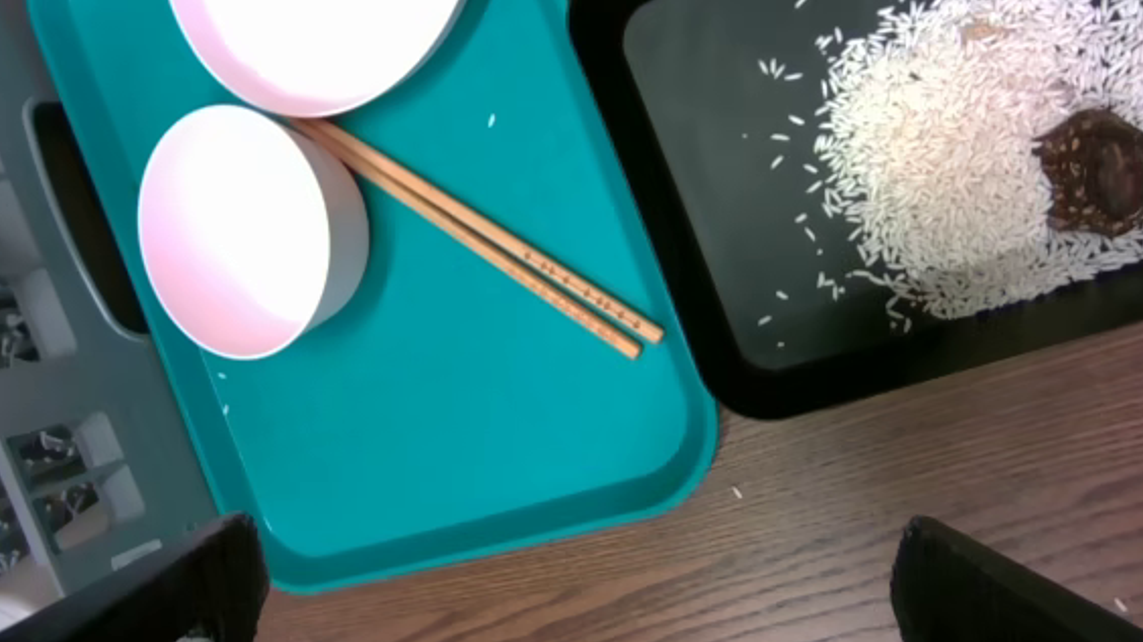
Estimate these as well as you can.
<question>Does moving the white bowl @ [254, 229] to the image centre require increasing its x-coordinate?</question>
<answer>yes</answer>
<question>Moving the white bowl @ [254, 229] the greatest distance sideways to touch a side border, which border, left or right, would it touch?</question>
<answer>right</answer>
